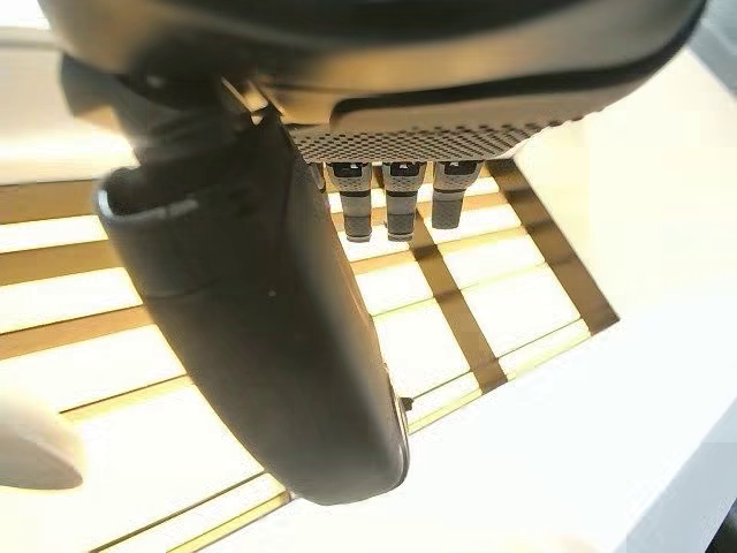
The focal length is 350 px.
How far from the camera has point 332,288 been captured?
0.060 meters

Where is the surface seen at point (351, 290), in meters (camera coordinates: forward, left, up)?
(0.071, 0.003, -0.001)

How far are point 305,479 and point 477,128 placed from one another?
3.63 inches

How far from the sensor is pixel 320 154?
0.085 meters

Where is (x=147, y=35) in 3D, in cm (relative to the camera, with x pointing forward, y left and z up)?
(3.8, 2.4, 2.8)

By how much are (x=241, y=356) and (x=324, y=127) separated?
44mm

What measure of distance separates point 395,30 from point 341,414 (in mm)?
67

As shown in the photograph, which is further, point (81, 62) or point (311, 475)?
point (311, 475)

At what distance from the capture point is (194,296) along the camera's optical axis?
53 millimetres

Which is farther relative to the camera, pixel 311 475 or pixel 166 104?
pixel 311 475

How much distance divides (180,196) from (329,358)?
36 mm

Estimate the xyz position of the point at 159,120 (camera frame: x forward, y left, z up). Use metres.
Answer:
(0.044, 0.026, 0.021)

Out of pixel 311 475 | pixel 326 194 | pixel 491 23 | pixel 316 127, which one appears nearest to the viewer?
pixel 491 23

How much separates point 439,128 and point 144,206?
0.051 meters

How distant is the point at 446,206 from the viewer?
15.7cm

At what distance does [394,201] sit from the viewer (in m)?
0.160

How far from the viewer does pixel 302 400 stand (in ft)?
0.227

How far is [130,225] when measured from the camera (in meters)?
0.048

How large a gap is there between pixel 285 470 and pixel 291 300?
0.055 metres

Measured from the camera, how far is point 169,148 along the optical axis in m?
0.045

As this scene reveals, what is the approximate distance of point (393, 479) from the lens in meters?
0.099

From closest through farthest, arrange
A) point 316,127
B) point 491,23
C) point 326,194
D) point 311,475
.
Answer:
point 491,23
point 316,127
point 311,475
point 326,194

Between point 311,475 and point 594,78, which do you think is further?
point 311,475
